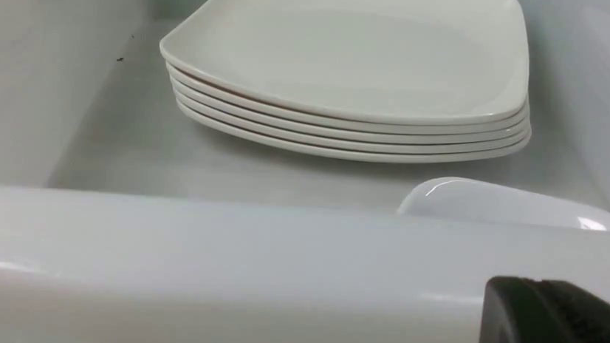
I'd like the distance from the camera to the point at (34, 283). Use meters. 0.143 metres
I'd like the distance from the camera to the point at (419, 86). Use meters. 0.469 metres
I'd like the distance from the camera to the point at (591, 317). Use meters. 0.101 metres
I'd like the distance from the camera to the point at (47, 341). Use meters. 0.154 metres
I'd like the distance from the camera to the point at (173, 164). Use meters. 0.420 metres
I'd like the distance from the camera to the point at (246, 75). Use meters. 0.461 metres
I'd like to know the distance between the point at (246, 75) and the point at (34, 283). Use meters. 0.332 metres
